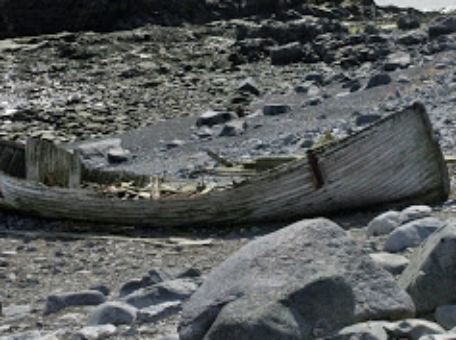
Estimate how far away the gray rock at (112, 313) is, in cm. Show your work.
Edges: (89, 314), (137, 314)
Real size ≈ 32.8 cm
Size in the image = 137 − 89 = 48 px
Focal length ≈ 1150 px
Depth = focal length × real size / size in the image = 1150 × 32.8 / 48 = 785.8 cm
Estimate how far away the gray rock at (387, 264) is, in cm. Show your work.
Edges: (370, 253), (401, 273)
Real size ≈ 24.9 cm
Size in the image = √((401 − 370)² + (273 − 253)²) = 37 px
Depth = focal length × real size / size in the image = 1150 × 24.9 / 37 = 773.9 cm
